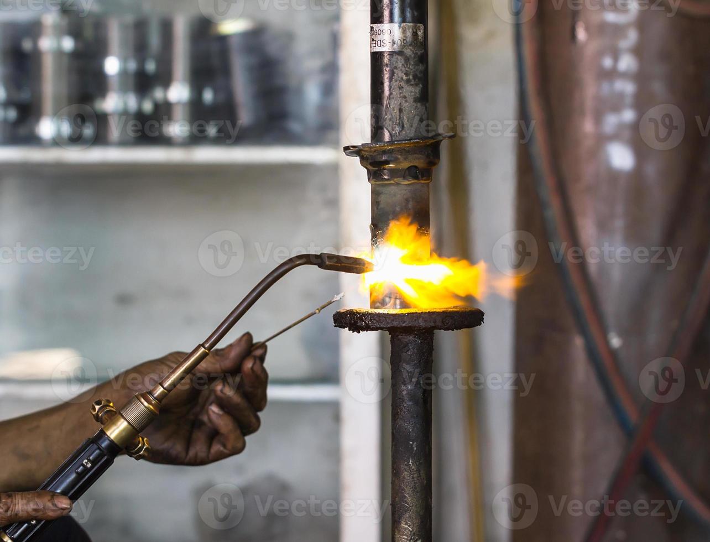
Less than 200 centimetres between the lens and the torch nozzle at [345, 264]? Yes.
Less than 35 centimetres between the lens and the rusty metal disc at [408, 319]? No.
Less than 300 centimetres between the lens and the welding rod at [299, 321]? Yes.
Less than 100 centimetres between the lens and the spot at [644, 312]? No.
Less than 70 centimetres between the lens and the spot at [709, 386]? No.
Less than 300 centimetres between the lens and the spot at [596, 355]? Yes.
